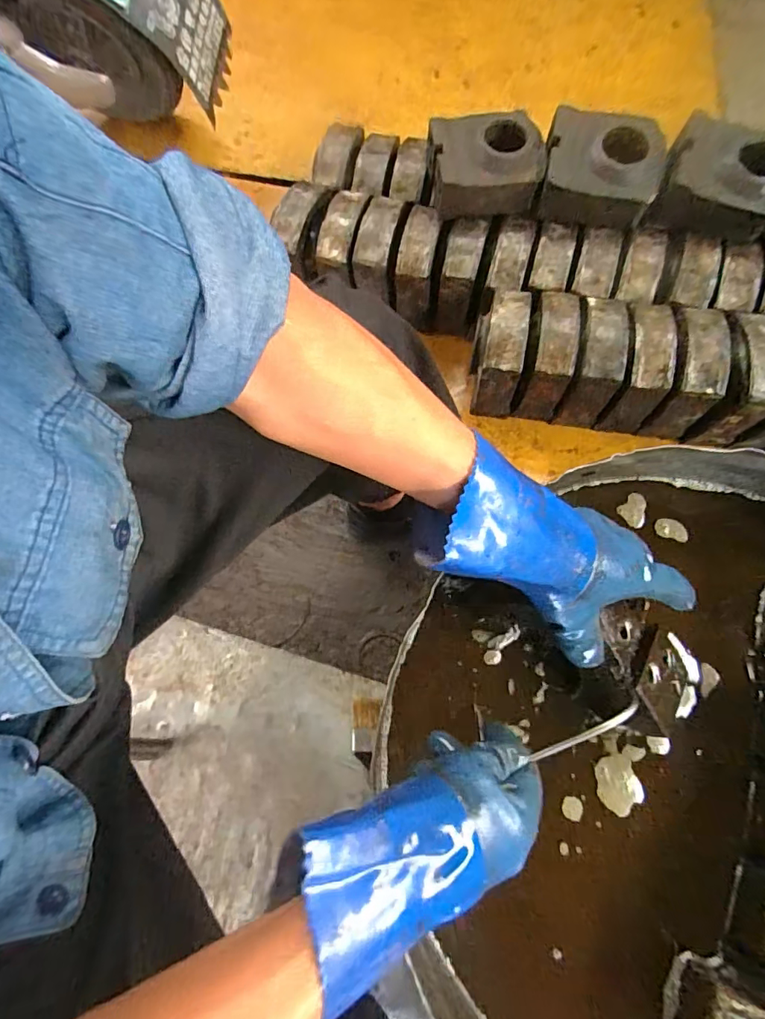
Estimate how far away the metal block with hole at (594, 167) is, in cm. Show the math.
Edges: (546, 162), (661, 180)
Real size ≈ 19.7 cm
Apparent size = √((661 − 546)² + (180 − 162)²) = 116 px
Focal length ≈ 480 px
Distance from the camera = focal length × real size / apparent size = 480 × 19.7 / 116 = 81.5 cm
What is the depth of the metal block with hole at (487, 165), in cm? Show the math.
Edges: (428, 165), (546, 165)
Real size ≈ 19.8 cm
Apparent size = 546 − 428 = 118 px
Distance from the camera = focal length × real size / apparent size = 480 × 19.8 / 118 = 80.5 cm
